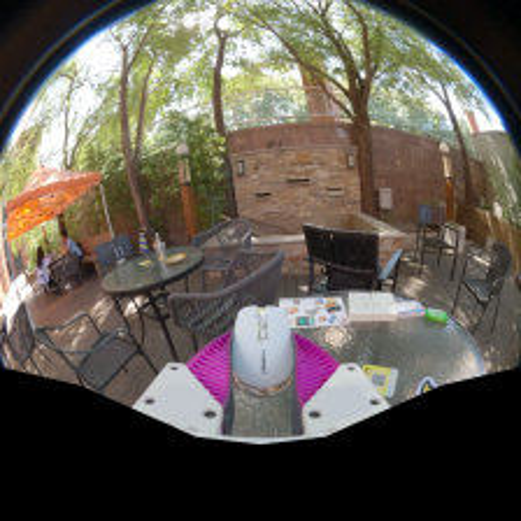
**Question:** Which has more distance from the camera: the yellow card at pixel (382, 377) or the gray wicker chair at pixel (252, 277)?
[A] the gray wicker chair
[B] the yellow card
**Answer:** A

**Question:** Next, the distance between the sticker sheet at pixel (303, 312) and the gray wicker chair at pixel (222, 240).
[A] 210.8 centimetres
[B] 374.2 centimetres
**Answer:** A

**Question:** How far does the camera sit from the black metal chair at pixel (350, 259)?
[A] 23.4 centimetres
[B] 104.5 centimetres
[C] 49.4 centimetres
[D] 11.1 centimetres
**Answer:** B

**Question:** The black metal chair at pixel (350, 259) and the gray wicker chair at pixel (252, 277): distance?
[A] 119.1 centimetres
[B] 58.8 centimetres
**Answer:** B

